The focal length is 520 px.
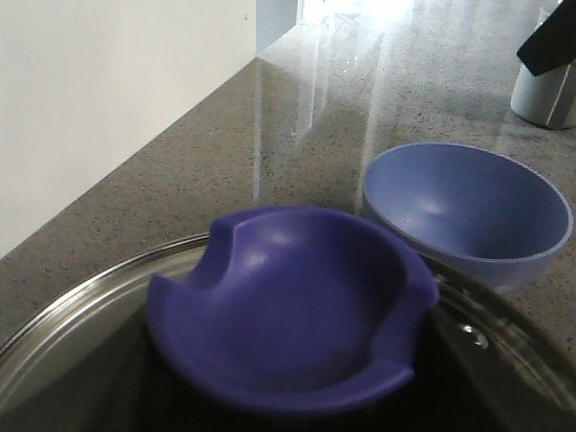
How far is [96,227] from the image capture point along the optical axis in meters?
0.427

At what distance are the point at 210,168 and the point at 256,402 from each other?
42.5 centimetres

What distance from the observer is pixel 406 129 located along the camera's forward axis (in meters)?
0.597

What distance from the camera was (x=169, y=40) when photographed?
0.521m

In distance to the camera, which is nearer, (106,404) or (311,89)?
(106,404)

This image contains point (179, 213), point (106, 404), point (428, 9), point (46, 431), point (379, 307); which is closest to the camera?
point (46, 431)

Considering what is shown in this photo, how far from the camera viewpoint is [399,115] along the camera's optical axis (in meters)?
0.623

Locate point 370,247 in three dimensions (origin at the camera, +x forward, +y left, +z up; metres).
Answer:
(0.127, -0.020, -0.008)

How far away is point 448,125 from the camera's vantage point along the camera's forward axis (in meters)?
0.610

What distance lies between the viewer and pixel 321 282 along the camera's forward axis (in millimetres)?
124

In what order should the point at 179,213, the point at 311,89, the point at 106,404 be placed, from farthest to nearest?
the point at 311,89 > the point at 179,213 > the point at 106,404

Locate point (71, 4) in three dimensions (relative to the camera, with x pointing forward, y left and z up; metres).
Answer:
(0.383, 0.161, 0.158)

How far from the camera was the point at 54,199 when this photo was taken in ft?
1.405

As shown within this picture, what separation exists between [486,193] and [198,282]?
369 millimetres

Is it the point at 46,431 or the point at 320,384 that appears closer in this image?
the point at 46,431

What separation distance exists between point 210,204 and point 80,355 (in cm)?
37.9

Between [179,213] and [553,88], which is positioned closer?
[179,213]

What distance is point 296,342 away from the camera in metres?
0.112

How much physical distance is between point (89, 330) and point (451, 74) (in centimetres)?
72.9

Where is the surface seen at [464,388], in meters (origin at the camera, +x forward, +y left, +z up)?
(0.099, -0.033, -0.032)

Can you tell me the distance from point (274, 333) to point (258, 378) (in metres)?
0.011

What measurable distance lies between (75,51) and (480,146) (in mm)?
421

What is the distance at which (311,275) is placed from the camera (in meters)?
0.125
